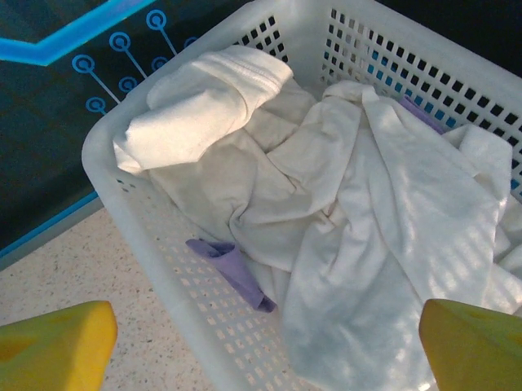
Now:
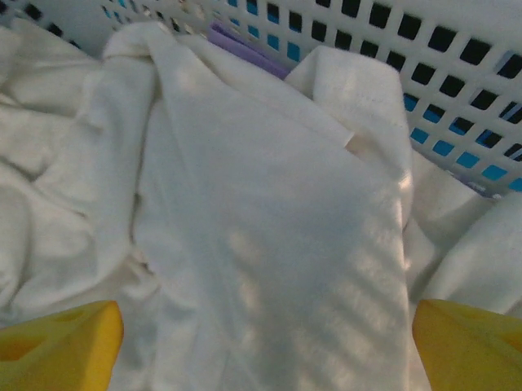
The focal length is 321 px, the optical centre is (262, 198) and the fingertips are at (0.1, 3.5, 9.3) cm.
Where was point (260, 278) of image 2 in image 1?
[418, 227]
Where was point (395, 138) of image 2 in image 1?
[502, 180]
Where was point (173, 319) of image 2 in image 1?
[350, 244]
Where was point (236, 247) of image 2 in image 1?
[409, 209]
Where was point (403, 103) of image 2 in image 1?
[511, 164]
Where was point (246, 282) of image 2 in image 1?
[412, 226]
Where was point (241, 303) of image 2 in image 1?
[409, 235]
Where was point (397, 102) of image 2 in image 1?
[508, 162]
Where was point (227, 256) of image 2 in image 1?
[405, 212]
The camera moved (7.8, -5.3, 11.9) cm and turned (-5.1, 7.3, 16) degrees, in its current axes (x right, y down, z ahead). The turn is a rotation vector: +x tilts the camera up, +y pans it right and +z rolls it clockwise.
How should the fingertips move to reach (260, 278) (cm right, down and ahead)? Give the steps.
Match in image 1: (418, 227)
Lens distortion: small
Corrected for the turn = (418, 227) rotated by (5.1, -7.3, -16) degrees = (369, 162)
Shift in y = 162 − 278 = -116 px
Pixels from centre = 162 − 198 = -36 px
Depth = (focal length × move down − pixels from centre × move ahead) ÷ shift = (321 × (-5.3) − (-36) × 11.9) ÷ (-116) = (-1701.3 − (-428.4)) ÷ (-116) = -1272.9 ÷ (-116) = 11.0 cm
Right of the camera = (x − centre x) × depth ÷ focal length = (260 − 262) × 11.0 ÷ 321 = -0.1 cm
Down from the camera = (y − centre y) × depth ÷ focal length = (278 − 198) × 11.0 ÷ 321 = 2.7 cm
Offset = (right, down, depth) − fingertips = (-0.1, 2.7, 11.0) − (0.1, 3.5, 9.3) = (-0.2, -0.8, 1.7) cm
Is that point where the fingertips would close? no
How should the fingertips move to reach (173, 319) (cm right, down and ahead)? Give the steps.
Match in image 1: (350, 244)
Lens distortion: small
Corrected for the turn = (350, 244) rotated by (5.1, -7.3, -16) degrees = (312, 195)
Shift in x = 312 − 173 = 139 px
Pixels from centre = 312 − 262 = 50 px
Depth = (focal length × move right − pixels from centre × move ahead) ÷ shift = (321 × 7.8 − 50 × 11.9) ÷ 139 = (2503.8 − 595) ÷ 139 = 1908.8 ÷ 139 = 13.7 cm
Right of the camera = (x − centre x) × depth ÷ focal length = (173 − 262) × 13.7 ÷ 321 = -3.8 cm
Down from the camera = (y − centre y) × depth ÷ focal length = (319 − 198) × 13.7 ÷ 321 = 5.2 cm
Offset = (right, down, depth) − fingertips = (-3.8, 5.2, 13.7) − (0.1, 3.5, 9.3) = (-3.9, 1.7, 4.4) cm
Is that point where the fingertips would close? no
